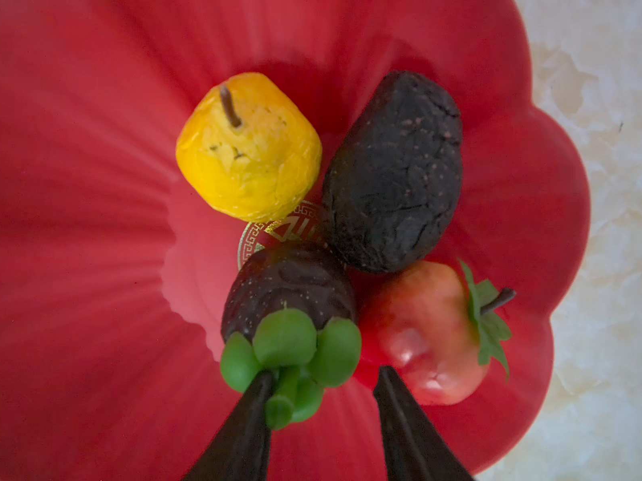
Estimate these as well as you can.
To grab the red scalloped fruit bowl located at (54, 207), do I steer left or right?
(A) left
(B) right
A

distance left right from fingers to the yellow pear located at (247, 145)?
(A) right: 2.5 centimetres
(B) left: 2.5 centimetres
B

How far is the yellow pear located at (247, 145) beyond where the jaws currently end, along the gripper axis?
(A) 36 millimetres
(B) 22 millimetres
B

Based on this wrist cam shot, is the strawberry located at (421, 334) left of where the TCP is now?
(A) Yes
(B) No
B

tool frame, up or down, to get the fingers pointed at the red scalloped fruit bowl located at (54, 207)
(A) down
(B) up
B

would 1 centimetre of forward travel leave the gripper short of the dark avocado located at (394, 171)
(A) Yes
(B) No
A

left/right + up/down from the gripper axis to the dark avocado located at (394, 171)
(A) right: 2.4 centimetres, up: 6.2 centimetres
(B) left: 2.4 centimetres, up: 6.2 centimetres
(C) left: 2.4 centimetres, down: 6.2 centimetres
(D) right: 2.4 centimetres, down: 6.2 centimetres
A

